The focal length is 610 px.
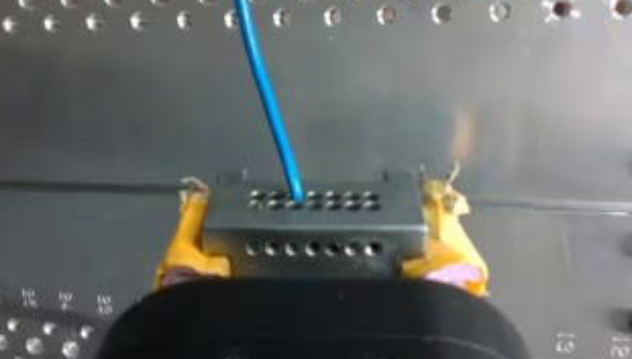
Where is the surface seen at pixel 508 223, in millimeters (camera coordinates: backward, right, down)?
(-252, 79, 18)

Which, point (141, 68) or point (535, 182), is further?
point (141, 68)

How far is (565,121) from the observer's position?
0.783ft

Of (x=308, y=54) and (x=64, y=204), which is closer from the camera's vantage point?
(x=308, y=54)

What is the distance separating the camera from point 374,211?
12.3 centimetres

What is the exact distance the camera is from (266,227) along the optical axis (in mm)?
119

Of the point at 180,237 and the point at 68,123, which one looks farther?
the point at 68,123

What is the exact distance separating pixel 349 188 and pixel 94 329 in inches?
9.12

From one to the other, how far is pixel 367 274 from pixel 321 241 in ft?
0.041

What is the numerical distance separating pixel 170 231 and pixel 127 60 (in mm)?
81

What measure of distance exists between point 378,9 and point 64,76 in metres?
0.149

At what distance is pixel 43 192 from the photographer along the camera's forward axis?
11.95 inches

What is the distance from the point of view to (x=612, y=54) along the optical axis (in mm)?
230

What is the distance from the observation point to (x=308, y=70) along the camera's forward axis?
0.259 metres

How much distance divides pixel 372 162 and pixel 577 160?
81 millimetres

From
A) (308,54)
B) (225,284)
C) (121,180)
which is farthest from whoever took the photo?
(121,180)

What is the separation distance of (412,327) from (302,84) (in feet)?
0.623

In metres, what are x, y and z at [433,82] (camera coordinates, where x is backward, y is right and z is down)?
(-0.248, 0.047, -0.039)

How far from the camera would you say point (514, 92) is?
9.49 inches

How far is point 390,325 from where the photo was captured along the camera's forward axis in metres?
0.082

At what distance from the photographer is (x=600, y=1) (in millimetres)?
226

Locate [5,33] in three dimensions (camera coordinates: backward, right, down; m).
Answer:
(-0.290, -0.145, -0.068)

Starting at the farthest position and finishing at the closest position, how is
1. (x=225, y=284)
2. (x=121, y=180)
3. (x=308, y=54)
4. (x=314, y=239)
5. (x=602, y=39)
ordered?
1. (x=121, y=180)
2. (x=308, y=54)
3. (x=602, y=39)
4. (x=314, y=239)
5. (x=225, y=284)
